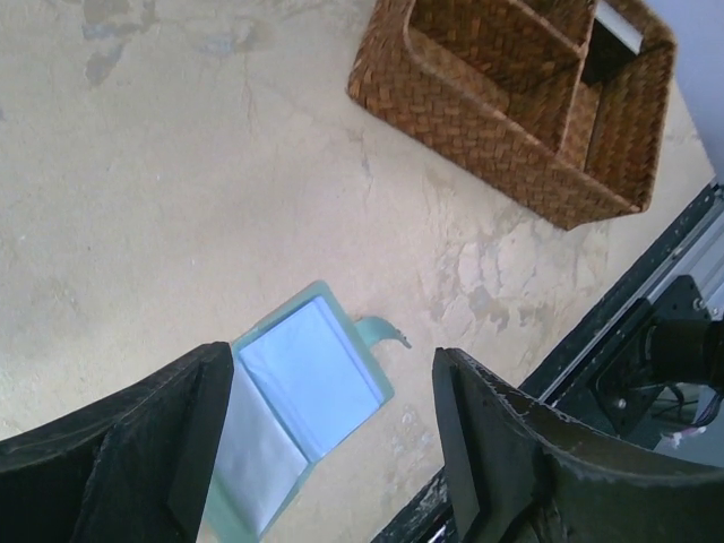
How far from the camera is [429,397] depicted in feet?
1.277

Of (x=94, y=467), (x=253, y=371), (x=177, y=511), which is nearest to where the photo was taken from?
(x=94, y=467)

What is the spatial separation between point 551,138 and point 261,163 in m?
0.221

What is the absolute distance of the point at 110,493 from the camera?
73 mm

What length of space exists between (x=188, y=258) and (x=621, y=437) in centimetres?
43.1

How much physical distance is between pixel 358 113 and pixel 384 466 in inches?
10.66

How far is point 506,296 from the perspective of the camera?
0.433 meters

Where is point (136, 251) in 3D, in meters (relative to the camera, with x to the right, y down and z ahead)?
(-0.140, -0.012, 0.300)

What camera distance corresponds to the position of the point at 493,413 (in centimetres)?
9.1

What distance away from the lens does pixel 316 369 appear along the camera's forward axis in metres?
0.338

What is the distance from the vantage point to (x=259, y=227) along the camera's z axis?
33.7 cm

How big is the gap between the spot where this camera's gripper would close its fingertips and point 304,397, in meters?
0.197

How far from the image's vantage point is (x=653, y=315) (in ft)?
1.671

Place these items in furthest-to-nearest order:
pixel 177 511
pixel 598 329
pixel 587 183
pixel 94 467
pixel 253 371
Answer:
pixel 598 329, pixel 587 183, pixel 253 371, pixel 177 511, pixel 94 467

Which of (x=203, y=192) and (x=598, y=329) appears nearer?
(x=203, y=192)

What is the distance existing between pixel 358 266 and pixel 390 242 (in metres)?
0.035

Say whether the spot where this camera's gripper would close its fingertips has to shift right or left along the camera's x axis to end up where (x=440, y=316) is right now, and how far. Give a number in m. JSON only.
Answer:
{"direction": "right", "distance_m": 0.073}

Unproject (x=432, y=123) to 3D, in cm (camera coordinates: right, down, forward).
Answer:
(5.4, -11.2, 37.3)

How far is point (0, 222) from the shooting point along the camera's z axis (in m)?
0.269

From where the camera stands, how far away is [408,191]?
396 mm

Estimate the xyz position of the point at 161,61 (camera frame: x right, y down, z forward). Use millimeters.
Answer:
(-131, -137, 315)

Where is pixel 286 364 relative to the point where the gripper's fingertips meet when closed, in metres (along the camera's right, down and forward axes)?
(-0.042, 0.038, 0.181)

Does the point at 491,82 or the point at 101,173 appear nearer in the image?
the point at 101,173

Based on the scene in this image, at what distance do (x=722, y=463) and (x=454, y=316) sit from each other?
0.399 meters

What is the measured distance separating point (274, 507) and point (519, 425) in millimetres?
286

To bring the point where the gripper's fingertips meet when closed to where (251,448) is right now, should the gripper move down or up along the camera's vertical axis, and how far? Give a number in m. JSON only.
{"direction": "down", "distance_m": 0.091}

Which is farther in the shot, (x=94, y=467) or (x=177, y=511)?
(x=177, y=511)
